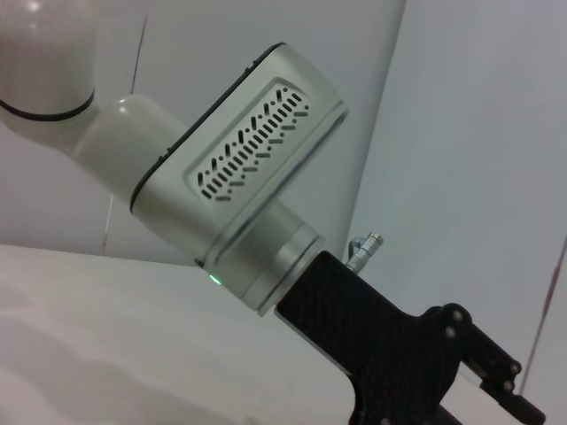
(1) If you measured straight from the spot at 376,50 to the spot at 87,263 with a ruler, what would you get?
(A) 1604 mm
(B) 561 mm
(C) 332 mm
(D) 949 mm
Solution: (B)
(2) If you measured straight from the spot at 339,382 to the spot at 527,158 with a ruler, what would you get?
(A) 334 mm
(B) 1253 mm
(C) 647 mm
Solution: (A)
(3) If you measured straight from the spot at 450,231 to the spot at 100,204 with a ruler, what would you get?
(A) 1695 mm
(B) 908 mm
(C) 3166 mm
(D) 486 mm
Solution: (D)
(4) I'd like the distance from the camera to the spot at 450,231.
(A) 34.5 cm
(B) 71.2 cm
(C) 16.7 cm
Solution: (B)
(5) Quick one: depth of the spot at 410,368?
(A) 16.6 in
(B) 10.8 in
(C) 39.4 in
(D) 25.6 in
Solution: (B)
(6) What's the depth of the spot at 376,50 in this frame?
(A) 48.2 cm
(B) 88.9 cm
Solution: (B)
